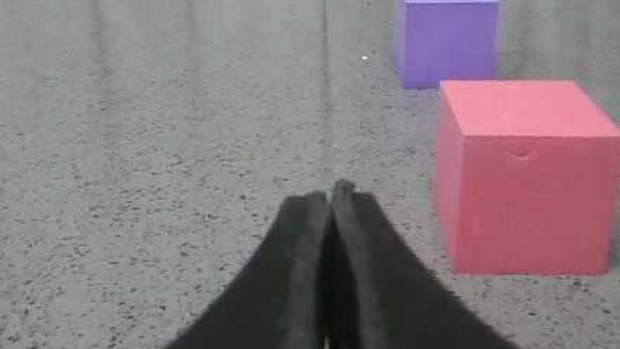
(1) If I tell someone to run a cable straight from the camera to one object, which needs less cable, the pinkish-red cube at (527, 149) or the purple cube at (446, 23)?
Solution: the pinkish-red cube
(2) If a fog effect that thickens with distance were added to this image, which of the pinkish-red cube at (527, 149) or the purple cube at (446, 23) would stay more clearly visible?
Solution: the pinkish-red cube
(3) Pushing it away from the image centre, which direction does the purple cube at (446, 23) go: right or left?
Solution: right
